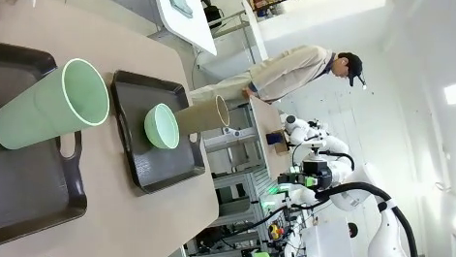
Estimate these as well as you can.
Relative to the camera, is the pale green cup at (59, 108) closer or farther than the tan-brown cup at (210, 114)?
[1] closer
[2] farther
1
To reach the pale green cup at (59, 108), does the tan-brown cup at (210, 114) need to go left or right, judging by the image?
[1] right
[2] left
2
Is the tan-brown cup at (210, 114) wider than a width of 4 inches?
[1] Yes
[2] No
2
